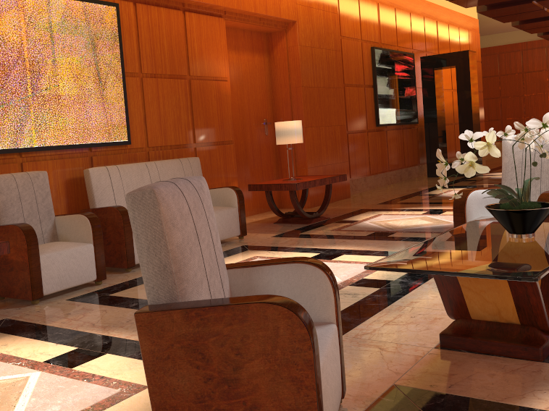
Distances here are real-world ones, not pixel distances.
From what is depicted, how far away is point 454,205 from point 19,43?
12.7ft

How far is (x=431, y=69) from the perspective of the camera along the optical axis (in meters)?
13.2

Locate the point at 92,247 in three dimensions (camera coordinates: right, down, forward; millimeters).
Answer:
(-1460, 334, 5093)

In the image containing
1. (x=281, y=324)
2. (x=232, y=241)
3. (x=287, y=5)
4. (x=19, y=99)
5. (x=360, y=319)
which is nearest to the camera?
(x=281, y=324)

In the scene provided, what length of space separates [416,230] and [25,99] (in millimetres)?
4074

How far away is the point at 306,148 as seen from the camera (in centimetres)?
941

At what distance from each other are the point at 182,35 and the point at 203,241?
5501 millimetres

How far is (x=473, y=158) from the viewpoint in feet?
10.8

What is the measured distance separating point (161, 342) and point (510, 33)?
23.9 m

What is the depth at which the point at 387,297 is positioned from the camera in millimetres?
4221

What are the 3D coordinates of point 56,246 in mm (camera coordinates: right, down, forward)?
(-1690, 317, 4906)

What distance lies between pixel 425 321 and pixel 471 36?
48.6ft

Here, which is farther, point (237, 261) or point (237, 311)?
point (237, 261)

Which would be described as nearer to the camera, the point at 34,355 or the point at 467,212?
the point at 34,355

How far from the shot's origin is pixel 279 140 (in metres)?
7.87

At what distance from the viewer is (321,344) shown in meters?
2.28

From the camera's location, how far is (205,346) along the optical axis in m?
1.99

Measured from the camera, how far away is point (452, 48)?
15.5 m

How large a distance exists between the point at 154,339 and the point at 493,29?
2261 cm

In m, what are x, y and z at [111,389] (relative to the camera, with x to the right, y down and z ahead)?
(-0.74, 0.84, 2.94)

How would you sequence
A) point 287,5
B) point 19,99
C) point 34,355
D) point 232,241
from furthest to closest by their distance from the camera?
point 287,5 > point 232,241 > point 19,99 > point 34,355

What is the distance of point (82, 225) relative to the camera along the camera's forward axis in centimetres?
513

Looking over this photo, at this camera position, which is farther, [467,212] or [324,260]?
[324,260]
